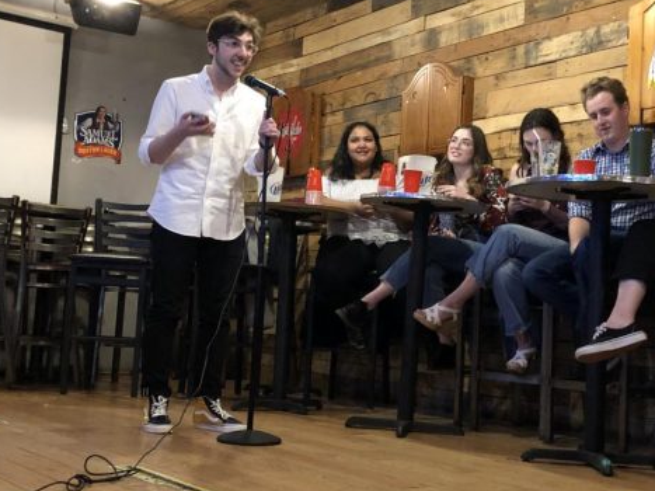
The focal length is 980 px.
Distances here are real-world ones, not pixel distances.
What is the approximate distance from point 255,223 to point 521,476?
273cm

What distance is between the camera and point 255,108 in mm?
3582

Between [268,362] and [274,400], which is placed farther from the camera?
[268,362]

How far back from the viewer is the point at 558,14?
15.0ft

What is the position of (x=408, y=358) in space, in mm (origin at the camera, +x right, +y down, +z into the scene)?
(308, 425, 3666)

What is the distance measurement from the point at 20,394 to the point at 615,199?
312 cm

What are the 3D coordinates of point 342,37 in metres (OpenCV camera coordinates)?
(0.10, -1.28, 6.02)

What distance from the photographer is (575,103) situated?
4397 millimetres

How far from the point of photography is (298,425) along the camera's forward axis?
3.89 m

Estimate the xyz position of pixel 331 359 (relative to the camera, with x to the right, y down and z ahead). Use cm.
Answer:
(3, 61, 525)

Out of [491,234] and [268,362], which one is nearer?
[491,234]

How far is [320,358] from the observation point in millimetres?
5848

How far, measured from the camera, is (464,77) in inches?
194

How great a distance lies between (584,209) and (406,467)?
1221mm

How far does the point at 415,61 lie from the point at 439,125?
0.58m

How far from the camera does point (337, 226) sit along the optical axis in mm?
4706

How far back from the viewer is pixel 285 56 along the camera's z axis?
21.5 ft

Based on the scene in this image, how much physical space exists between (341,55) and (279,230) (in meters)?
1.80

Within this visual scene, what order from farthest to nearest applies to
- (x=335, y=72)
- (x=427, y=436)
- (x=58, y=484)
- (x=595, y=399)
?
(x=335, y=72), (x=427, y=436), (x=595, y=399), (x=58, y=484)

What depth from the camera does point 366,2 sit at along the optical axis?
585 cm

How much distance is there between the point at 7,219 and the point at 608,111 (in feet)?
11.7

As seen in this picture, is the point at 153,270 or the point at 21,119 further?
the point at 21,119

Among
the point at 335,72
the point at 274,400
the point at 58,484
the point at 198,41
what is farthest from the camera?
the point at 198,41
